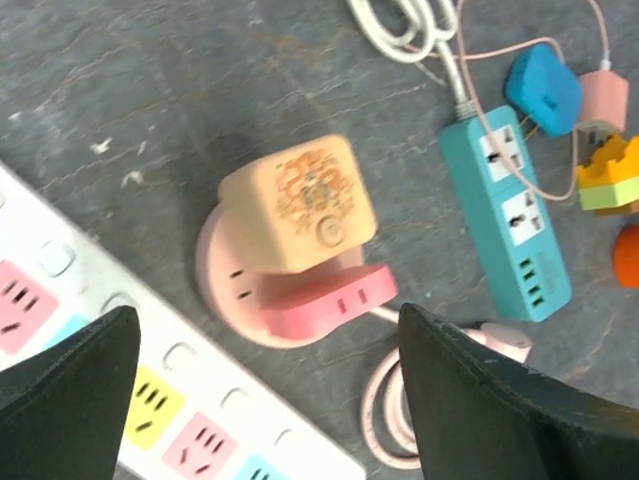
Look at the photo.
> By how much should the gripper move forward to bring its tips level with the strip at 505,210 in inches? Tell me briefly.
7.0 inches ahead.
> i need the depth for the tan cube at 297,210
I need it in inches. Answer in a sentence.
The depth is 9.6 inches.
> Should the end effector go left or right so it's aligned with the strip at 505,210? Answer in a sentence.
That's right.
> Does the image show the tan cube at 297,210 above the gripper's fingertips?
Yes.
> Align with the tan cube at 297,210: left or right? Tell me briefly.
Right for the tan cube at 297,210.
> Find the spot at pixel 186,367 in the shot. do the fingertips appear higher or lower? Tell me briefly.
The fingertips are higher in the shot.
